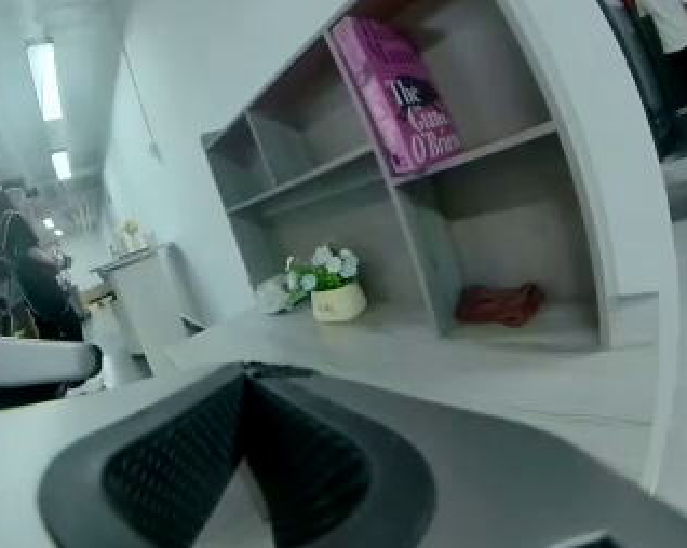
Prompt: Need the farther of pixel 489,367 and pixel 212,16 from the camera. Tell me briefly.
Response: Pixel 212,16 is farther.

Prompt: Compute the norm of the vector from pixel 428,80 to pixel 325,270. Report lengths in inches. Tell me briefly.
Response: It comes to 17.3 in.

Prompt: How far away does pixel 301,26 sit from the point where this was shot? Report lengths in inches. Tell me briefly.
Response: I'd estimate 24.4 in.

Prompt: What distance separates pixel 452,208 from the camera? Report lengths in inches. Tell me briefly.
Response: I'd estimate 24.3 in.

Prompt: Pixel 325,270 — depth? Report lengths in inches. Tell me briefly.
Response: About 29.3 in.

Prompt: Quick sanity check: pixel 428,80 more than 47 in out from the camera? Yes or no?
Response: no

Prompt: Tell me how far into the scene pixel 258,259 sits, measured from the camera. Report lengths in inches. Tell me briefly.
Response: Somewhere near 40.6 in.

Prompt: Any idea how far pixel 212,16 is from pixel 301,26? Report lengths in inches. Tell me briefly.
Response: It comes to 17.9 in.

